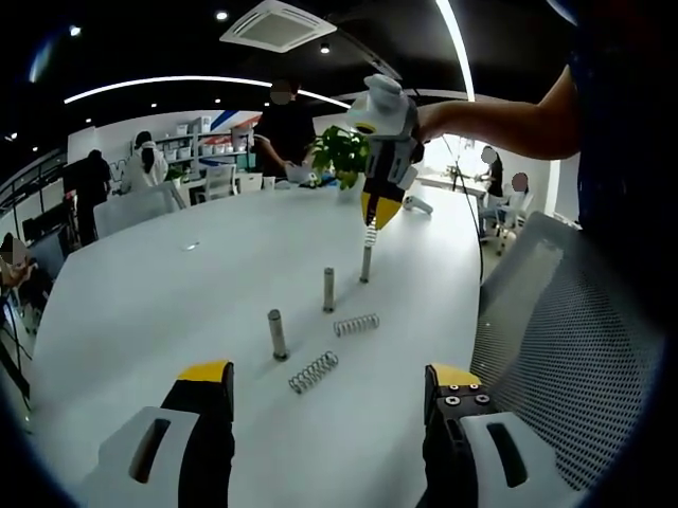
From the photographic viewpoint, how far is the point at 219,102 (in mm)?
3284

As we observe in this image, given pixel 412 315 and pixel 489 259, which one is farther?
pixel 489 259

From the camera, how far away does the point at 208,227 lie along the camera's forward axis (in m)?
0.609

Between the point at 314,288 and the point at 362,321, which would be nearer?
the point at 362,321

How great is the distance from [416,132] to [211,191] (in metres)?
3.021

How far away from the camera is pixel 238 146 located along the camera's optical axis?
10.801 feet

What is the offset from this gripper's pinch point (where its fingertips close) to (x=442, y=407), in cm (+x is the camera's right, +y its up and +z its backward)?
(3.9, 0.0, 4.7)

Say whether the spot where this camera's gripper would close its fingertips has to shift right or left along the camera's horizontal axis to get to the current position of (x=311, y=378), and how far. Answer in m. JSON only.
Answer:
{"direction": "left", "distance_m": 0.026}

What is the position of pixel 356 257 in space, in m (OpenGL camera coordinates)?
(0.039, 0.008, -0.428)

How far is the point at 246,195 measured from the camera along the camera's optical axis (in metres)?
1.122

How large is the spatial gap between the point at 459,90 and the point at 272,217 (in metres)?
4.766

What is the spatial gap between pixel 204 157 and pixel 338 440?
4683 millimetres

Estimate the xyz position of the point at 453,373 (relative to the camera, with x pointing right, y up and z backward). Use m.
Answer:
(0.061, -0.057, -0.094)

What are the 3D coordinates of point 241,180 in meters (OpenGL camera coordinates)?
(-1.335, 1.147, -2.818)

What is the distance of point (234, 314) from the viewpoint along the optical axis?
10.44 inches

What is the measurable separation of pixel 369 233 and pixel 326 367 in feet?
0.626

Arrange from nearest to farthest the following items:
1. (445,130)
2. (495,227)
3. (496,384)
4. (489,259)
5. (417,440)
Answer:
(417,440) → (496,384) → (445,130) → (489,259) → (495,227)

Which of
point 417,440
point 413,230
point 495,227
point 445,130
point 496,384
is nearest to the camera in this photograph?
point 417,440

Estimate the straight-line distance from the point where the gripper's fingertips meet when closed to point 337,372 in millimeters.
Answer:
95

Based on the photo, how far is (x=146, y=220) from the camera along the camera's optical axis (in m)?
0.790

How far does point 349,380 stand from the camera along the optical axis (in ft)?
0.618

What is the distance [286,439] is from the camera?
130 mm

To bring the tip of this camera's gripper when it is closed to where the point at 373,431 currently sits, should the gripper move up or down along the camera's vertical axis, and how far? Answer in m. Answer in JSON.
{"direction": "down", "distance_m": 0.077}

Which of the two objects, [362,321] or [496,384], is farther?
[362,321]

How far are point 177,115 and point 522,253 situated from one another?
5.086m

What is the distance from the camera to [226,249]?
45.5 cm

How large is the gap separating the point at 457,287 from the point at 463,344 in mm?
137
